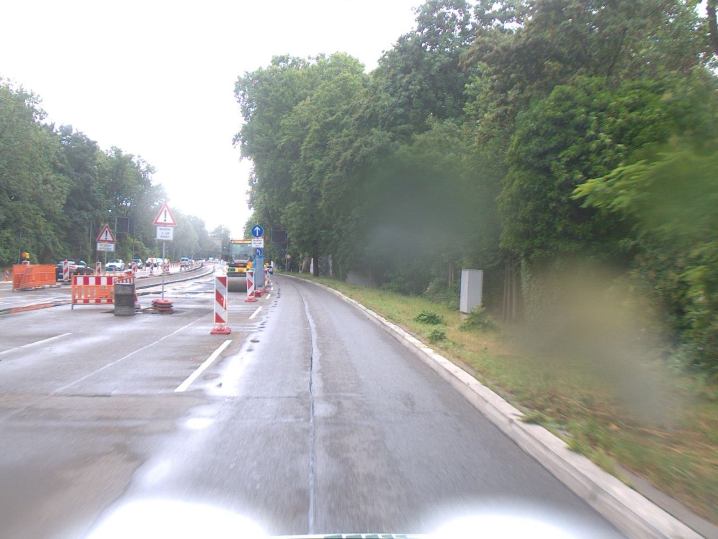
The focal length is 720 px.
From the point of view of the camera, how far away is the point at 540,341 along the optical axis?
1501 centimetres

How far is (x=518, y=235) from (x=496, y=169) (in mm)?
7310

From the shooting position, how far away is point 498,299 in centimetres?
2460

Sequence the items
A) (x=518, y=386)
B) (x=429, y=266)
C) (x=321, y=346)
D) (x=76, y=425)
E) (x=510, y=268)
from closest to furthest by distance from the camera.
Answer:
(x=76, y=425) < (x=518, y=386) < (x=321, y=346) < (x=510, y=268) < (x=429, y=266)

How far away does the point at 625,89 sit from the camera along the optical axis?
15007 millimetres

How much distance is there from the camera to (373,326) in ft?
61.3

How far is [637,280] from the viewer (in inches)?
523

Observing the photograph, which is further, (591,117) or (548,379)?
(591,117)

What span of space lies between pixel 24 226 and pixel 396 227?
43.6 m

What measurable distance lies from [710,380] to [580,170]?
19.4 ft

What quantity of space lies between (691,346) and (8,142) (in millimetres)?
64956

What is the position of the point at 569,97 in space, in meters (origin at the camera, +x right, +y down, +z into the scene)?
(4.21, -3.29, 14.59)

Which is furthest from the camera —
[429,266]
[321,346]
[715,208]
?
[429,266]

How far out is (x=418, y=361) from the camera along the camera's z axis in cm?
1197

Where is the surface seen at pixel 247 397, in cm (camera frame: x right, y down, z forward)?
(-130, 143, 847)

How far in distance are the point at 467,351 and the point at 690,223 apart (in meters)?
4.64

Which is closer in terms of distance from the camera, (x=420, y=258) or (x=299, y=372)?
(x=299, y=372)

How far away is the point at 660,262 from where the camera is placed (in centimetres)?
1313

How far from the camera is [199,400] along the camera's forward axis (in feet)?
26.9

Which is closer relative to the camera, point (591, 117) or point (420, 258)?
point (591, 117)

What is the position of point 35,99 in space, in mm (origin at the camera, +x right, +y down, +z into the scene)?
(-25211, -12646, 55899)

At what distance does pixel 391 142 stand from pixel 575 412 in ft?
123

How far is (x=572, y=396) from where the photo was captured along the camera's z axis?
25.0 feet
